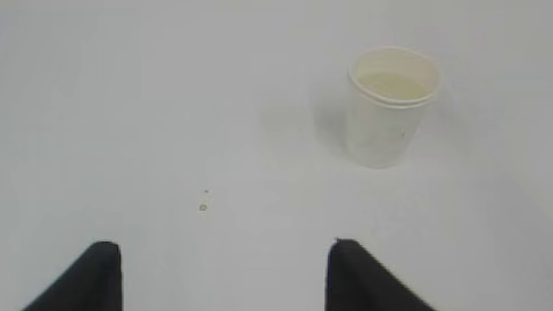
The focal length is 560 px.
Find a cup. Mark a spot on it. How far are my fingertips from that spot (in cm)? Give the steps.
Where the fingertips would meet: at (224, 283), depth ~ 12.0 cm
Cup: at (394, 80), depth ~ 49.7 cm
Forward = object depth - fingertip depth = 49.7 - 12.0 = 37.7 cm
Right of the fingertips ~ 15.7 cm
Down from the fingertips ~ -8.1 cm
Distance = sqrt(forward**2 + right**2 + down**2) = sqrt(37.7**2 + 15.7**2 + (-8.1)**2) = 41.6 cm
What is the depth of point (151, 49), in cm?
62.0
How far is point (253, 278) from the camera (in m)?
0.415
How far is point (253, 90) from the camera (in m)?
0.569
